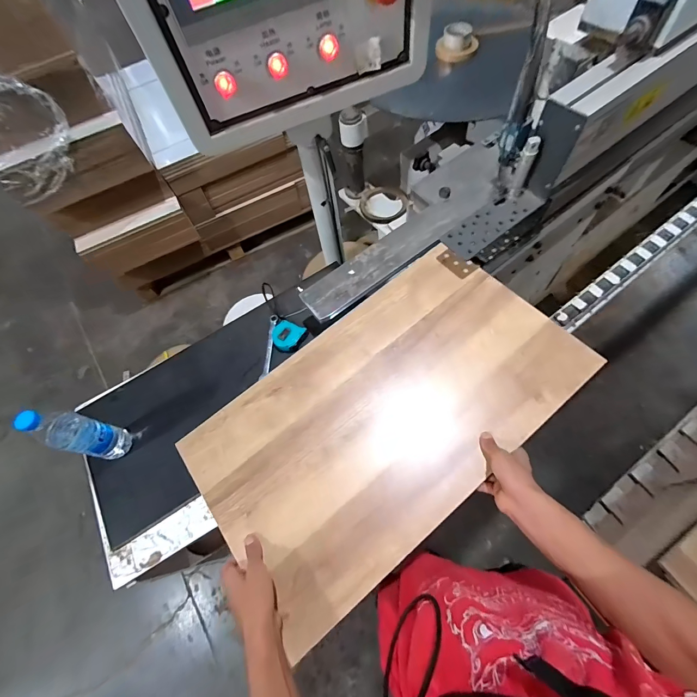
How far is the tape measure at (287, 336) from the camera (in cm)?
80.2
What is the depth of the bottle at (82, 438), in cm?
64.1
